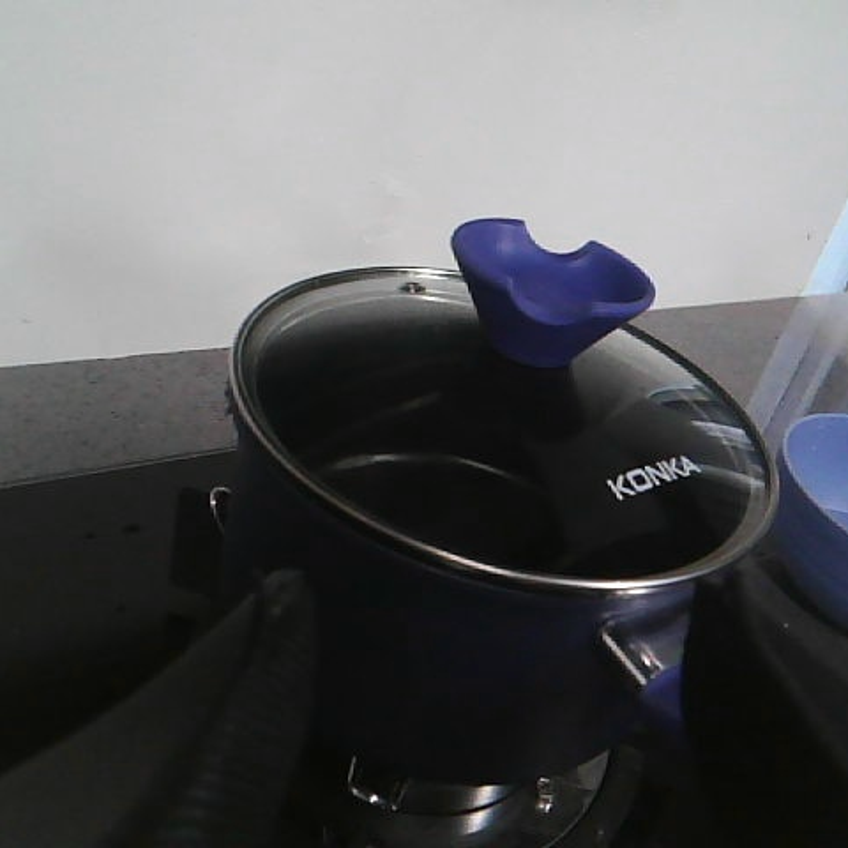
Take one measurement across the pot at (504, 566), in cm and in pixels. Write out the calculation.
Physical span ~ 17.5 cm
Edge pixels: (358, 270), (624, 733)
Apparent span = sqrt((624 - 358)**2 + (733 - 270)**2) = 534 px
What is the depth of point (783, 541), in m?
0.437
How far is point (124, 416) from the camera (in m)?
0.446
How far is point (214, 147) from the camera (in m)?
0.448
